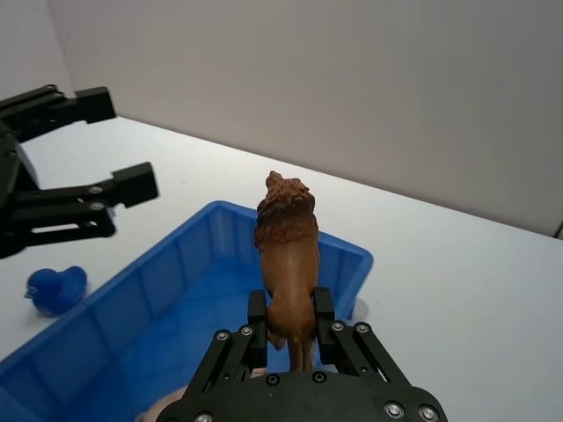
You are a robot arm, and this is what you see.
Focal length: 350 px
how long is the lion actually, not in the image Approximately 0.079 m.
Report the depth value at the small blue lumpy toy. Approximately 0.316 m.
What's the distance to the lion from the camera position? Its depth is about 0.171 m.
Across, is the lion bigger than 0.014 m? Yes
